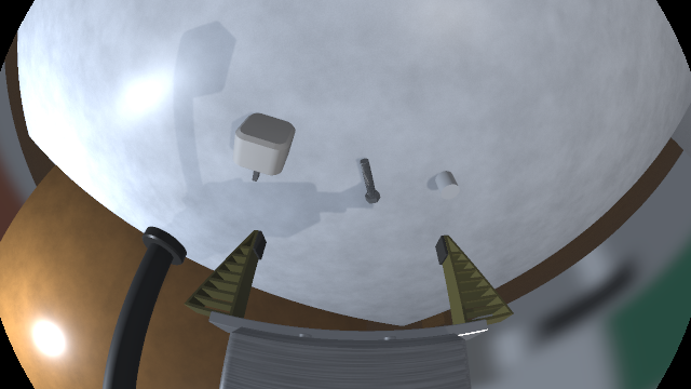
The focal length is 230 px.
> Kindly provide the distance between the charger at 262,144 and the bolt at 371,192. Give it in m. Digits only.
0.109
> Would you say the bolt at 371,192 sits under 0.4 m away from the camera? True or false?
true
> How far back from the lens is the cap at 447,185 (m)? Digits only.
0.189
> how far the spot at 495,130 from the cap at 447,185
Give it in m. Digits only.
0.069
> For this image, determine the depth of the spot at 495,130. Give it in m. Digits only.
0.169
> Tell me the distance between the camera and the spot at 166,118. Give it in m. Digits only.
0.162
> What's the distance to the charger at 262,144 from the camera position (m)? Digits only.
0.142
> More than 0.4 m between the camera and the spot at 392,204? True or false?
false
